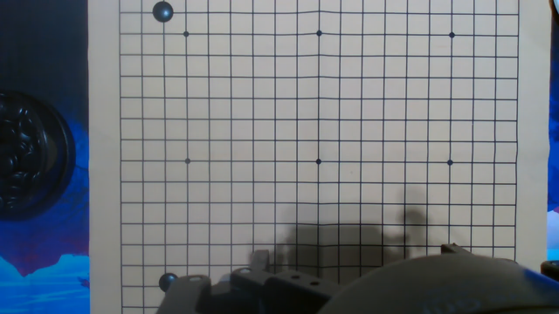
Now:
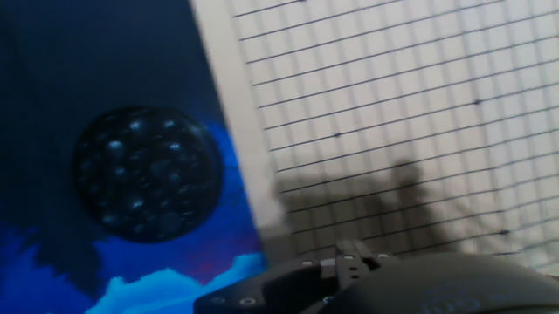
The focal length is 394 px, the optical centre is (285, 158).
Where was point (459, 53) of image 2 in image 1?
[311, 115]
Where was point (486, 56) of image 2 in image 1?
[334, 123]
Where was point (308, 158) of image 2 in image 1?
[155, 177]
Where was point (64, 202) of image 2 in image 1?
out of view
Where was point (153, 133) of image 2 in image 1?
[3, 115]
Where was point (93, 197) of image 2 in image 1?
out of view
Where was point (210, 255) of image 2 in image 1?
[40, 247]
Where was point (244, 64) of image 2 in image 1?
[117, 76]
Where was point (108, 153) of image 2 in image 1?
out of view
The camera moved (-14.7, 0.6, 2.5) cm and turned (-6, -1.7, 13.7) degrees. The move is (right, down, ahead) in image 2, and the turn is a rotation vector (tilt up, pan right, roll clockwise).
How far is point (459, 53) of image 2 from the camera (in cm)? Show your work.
Same point in image 1: (311, 115)
Lens distortion: small
Corrected for the turn = (311, 115) rotated by (6, 1.7, -13.7) degrees = (307, 66)
Parallax in x = 307 - 459 = -152 px
Pixels from centre = 307 - 285 = 22 px
Depth = (focal length · move right - pixels from centre · move ahead) / parallax = (394 · (-14.7) - 22 · 2.5) / (-152) = (-5791.8 - 55) / (-152) = -5846.8 / (-152) = 38.5 cm
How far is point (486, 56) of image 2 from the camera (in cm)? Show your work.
Same point in image 1: (334, 123)
Lens distortion: small
Corrected for the turn = (334, 123) rotated by (6, 1.7, -13.7) degrees = (332, 69)
Parallax in x = 332 - 486 = -154 px
Pixels from centre = 332 - 285 = 47 px
Depth = (focal length · move right - pixels from centre · move ahead) / parallax = (394 · (-14.7) - 47 · 2.5) / (-154) = (-5791.8 - 117.5) / (-154) = -5909.3 / (-154) = 38.4 cm
